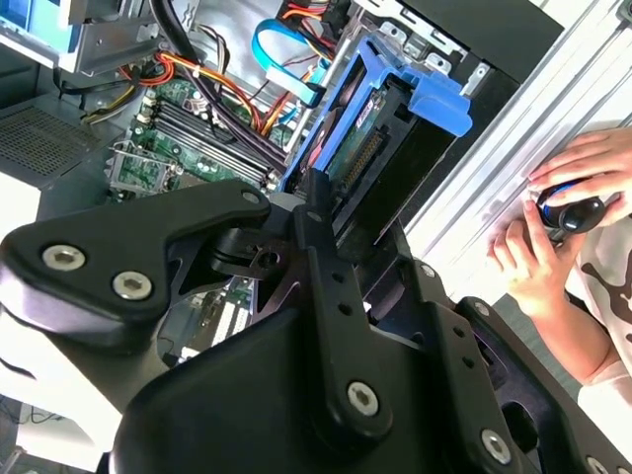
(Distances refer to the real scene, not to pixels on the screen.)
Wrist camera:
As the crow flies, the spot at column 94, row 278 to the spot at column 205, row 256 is 4.0 centimeters.
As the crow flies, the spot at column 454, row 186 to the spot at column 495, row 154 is 5.5 centimeters.
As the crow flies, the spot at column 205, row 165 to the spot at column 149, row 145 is 6.4 centimeters.
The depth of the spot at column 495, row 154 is 43.9 centimeters.
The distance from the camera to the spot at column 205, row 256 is 10.4 centimeters.
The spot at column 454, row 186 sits 46.2 centimeters from the camera.
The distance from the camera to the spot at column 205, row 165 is 43.4 centimeters.
